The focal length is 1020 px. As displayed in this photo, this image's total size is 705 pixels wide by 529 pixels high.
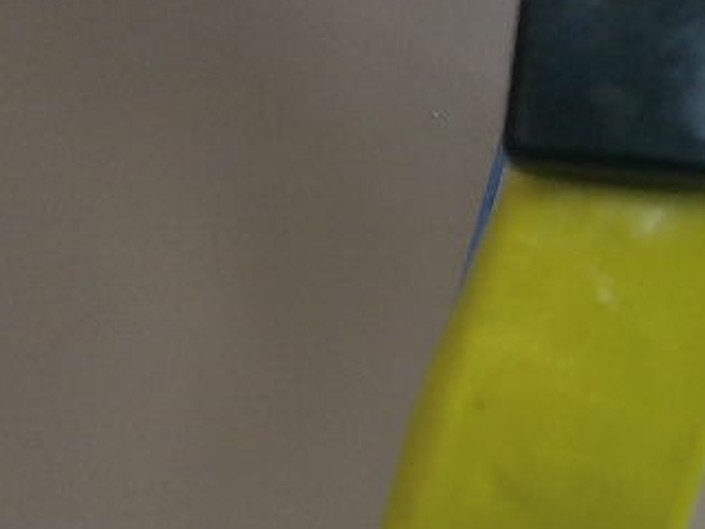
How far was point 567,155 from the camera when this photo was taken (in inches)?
4.58

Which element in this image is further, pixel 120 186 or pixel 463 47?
pixel 463 47

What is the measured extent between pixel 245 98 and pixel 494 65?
0.171 metres

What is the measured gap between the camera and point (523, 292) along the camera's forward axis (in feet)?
0.427

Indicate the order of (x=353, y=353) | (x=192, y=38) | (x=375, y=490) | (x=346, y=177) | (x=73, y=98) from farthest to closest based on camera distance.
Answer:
(x=375, y=490) > (x=353, y=353) > (x=346, y=177) > (x=192, y=38) > (x=73, y=98)

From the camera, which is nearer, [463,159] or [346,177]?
[346,177]

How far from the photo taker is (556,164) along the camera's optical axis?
0.118 metres

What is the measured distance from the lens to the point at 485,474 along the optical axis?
13.0cm

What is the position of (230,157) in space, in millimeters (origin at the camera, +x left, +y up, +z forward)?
(51, 45, 434)

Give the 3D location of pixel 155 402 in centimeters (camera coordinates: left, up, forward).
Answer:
(8.2, -5.8, 43.7)

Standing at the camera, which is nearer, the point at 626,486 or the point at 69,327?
the point at 626,486

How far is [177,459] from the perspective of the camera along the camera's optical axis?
454mm

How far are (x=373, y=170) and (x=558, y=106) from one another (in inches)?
15.09

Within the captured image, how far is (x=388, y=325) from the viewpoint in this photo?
0.536 meters

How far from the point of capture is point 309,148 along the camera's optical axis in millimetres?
465

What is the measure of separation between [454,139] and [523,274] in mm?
415

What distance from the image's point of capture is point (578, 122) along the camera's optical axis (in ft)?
0.378

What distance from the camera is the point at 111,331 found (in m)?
0.413

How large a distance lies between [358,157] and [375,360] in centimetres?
11.1

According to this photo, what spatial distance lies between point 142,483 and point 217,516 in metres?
0.050

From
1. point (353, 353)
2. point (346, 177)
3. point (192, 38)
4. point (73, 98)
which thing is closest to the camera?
point (73, 98)

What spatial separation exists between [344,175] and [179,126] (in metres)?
0.099

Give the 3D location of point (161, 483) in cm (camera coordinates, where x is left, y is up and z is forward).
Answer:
(8.2, -9.5, 45.1)
